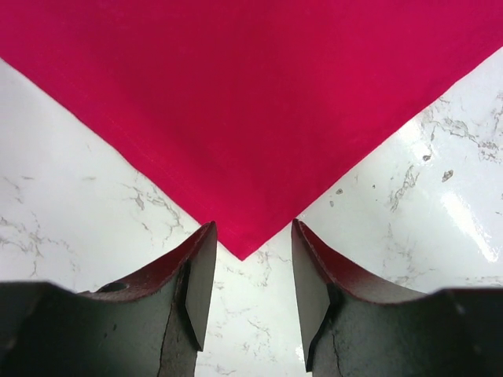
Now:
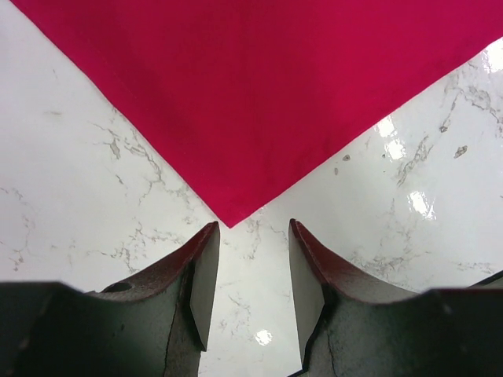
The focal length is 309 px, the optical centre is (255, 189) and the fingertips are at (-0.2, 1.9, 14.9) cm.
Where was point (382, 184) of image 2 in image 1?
[376, 211]
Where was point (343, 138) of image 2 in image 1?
[333, 175]
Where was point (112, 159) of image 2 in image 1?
[138, 211]
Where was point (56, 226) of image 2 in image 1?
[96, 269]
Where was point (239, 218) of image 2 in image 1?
[249, 251]
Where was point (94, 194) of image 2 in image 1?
[125, 240]
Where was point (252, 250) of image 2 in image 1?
[264, 278]
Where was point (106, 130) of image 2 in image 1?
[131, 188]
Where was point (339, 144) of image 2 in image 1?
[331, 180]
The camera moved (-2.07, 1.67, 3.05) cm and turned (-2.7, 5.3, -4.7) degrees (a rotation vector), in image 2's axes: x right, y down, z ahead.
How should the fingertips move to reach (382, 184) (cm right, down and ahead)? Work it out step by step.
In image 1: (376, 211)
Lens distortion: small
With the camera's turn undone = (376, 211) rotated by (2.7, -5.3, 4.7) degrees = (342, 204)
Shift in x = 342 - 382 = -40 px
Pixels from centre = 342 - 255 = 87 px
Depth = (focal length × move right - pixels from centre × move ahead) / shift = (309 × (-2.07) - 87 × 3.05) / (-40) = (-639.63 - 265.35) / (-40) = -904.98 / (-40) = 22.6 cm
Right of the camera = (x - centre x) × depth / focal length = (382 - 255) × 22.6 / 309 = 9.3 cm
Down from the camera = (y - centre y) × depth / focal length = (184 - 189) × 22.6 / 309 = -0.4 cm
From the fingertips = (right, down, depth) - fingertips = (9.3, -0.4, 22.6) - (-0.2, 1.9, 14.9) = (9.5, -2.3, 7.7) cm
Would closing now pinch that exact spot? no
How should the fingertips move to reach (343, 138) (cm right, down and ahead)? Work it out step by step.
In image 1: (333, 175)
Lens distortion: small
With the camera's turn undone = (333, 175) rotated by (2.7, -5.3, 4.7) degrees = (305, 166)
Shift in x = 305 - 343 = -38 px
Pixels from centre = 305 - 255 = 50 px
Depth = (focal length × move right - pixels from centre × move ahead) / shift = (309 × (-2.07) - 50 × 3.05) / (-38) = (-639.63 - 152.5) / (-38) = -792.13 / (-38) = 20.8 cm
Right of the camera = (x - centre x) × depth / focal length = (343 - 255) × 20.8 / 309 = 5.9 cm
Down from the camera = (y - centre y) × depth / focal length = (138 - 189) × 20.8 / 309 = -3.4 cm
From the fingertips = (right, down, depth) - fingertips = (5.9, -3.4, 20.8) - (-0.2, 1.9, 14.9) = (6.1, -5.3, 5.9) cm
Would closing now pinch that exact spot? no
